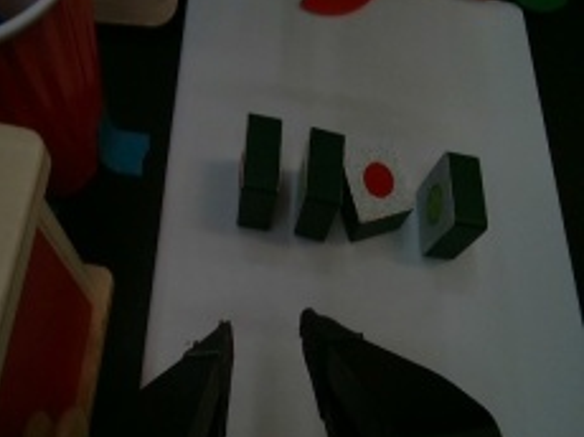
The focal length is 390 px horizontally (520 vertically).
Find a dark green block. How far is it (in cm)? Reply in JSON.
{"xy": [323, 174], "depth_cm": 20.3}
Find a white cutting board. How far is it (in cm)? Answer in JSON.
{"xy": [417, 74], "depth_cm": 27.0}
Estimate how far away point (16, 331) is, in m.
0.130
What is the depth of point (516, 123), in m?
0.268
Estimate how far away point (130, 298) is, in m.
0.211
